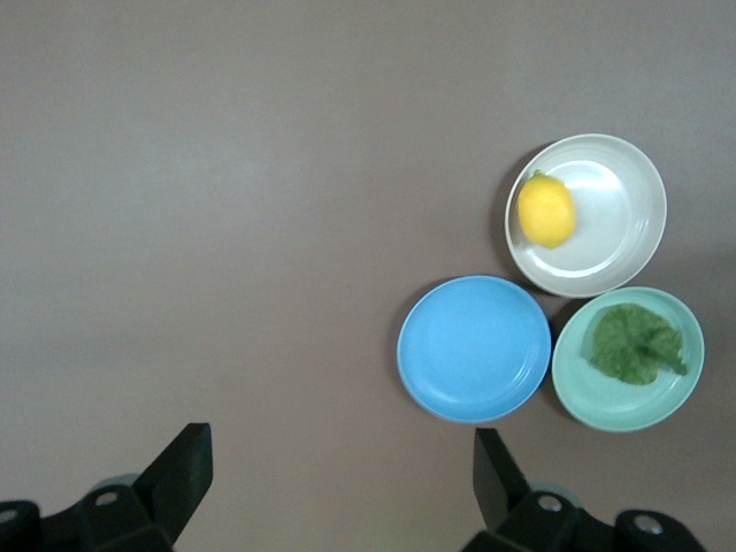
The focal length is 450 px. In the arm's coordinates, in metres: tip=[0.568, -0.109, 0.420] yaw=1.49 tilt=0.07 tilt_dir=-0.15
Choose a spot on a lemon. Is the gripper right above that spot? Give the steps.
Lemon: at (545, 204)
Where the gripper would land: (365, 279)
Error right in the image ~ 0.206 m
Error up in the image ~ 0.092 m
Image right, in the arm's axes = (cos(yaw), sin(yaw)) = (cos(1.49), sin(1.49)) = (0.081, 0.997)
Image up, in the arm's axes = (-sin(yaw), cos(yaw)) = (-0.997, 0.081)
Move = error right * image right + error up * image up = 0.206 * (0.081, 0.997) + 0.092 * (-0.997, 0.081) = (-0.075, 0.213) m
Target = tip + move = (0.568, -0.109) + (-0.075, 0.213) = (0.493, 0.104) m
Distance to move = sqrt((-0.075)**2 + 0.213**2) = 0.226 m
Lined up (within 0.02 m)? 0.226 >= 0.02, so no
